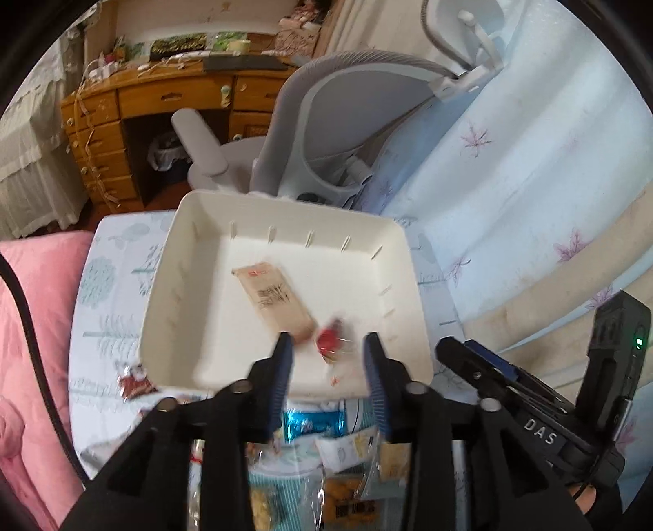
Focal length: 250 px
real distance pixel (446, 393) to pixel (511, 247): 9.9in
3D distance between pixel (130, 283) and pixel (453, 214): 22.8in
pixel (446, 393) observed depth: 13.5in
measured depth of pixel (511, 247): 12.1in
